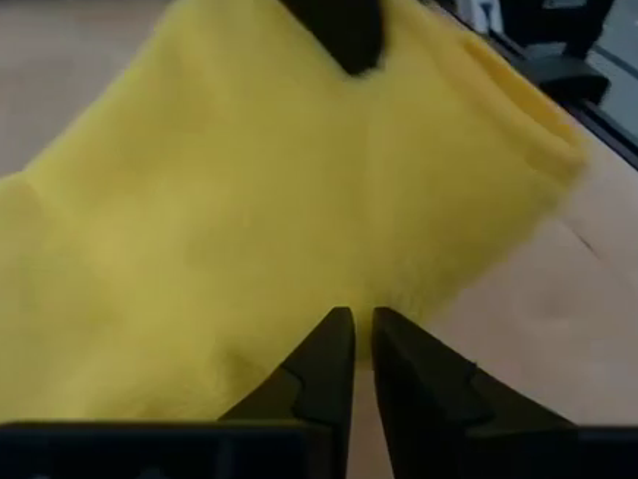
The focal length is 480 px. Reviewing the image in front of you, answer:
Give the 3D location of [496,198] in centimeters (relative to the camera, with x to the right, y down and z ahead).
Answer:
(3.7, -0.8, 9.7)

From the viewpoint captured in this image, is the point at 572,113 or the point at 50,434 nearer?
the point at 50,434

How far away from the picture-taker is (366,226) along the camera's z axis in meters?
0.11

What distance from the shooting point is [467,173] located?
97 mm

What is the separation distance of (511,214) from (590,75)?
0.21 metres

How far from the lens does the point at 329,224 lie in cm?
11.3

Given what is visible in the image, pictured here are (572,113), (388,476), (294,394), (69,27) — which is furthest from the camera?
(69,27)

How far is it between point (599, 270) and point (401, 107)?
0.11m

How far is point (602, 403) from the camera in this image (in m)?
0.13

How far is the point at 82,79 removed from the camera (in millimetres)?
243

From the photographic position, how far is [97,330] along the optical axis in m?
0.13

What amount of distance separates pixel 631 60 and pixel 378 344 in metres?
2.69

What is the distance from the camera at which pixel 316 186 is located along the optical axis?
11.4 cm

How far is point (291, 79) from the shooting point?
4.59 inches

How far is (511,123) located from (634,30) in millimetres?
3067

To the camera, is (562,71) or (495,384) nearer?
(495,384)

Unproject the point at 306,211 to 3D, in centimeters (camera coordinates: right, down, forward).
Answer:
(-0.3, -0.7, 11.6)

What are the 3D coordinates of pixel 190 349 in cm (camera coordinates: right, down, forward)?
(-3.3, 2.8, 12.2)

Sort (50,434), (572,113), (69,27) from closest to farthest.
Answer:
1. (50,434)
2. (572,113)
3. (69,27)

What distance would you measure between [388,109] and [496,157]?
0.03 m

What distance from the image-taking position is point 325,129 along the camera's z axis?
11.2cm

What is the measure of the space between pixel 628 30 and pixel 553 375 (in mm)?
3017
